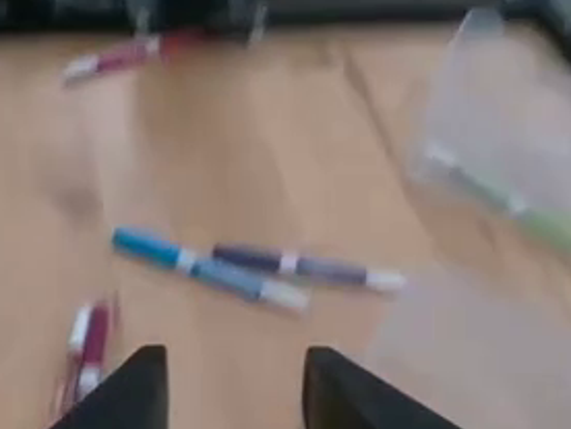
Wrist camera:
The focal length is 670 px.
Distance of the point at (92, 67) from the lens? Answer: 56.5 cm from the camera.
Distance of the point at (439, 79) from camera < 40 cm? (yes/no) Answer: no
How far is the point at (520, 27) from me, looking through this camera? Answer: 76.2 cm, roughly.
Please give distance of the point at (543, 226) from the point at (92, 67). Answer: Best guess: 39.2 cm.
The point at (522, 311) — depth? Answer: Looks like 50.2 cm.
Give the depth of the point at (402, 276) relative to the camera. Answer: Estimated at 49.6 cm.
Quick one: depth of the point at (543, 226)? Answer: About 56.1 cm.
